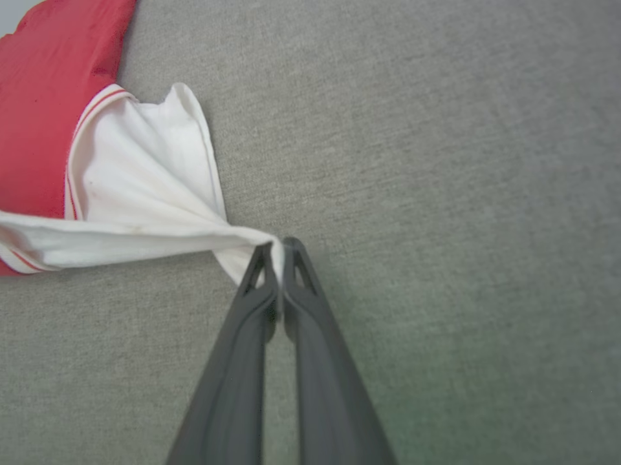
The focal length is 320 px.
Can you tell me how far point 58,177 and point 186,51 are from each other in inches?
4.05

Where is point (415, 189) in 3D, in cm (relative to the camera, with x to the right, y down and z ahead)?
(3.8, -1.6, 11.9)

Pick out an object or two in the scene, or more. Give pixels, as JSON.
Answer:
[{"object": "garment", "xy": [11, 129]}]

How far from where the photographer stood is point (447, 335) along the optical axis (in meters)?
0.103

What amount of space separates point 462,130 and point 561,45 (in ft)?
0.175

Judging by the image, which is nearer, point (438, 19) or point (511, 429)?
point (511, 429)

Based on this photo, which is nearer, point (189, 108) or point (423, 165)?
point (423, 165)

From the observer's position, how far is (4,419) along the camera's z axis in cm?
12.9

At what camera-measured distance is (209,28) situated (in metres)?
0.181

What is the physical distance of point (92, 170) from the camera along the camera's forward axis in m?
0.144

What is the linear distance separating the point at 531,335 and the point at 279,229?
0.287ft

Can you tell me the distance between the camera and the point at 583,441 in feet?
0.288

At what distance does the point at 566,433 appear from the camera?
8.9 centimetres

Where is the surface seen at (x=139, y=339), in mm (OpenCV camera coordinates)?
(-71, 45, 124)

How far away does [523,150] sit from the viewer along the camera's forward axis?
0.116 m

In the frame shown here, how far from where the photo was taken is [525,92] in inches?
4.83

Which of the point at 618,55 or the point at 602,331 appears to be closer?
the point at 602,331

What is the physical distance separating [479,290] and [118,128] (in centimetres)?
17.0
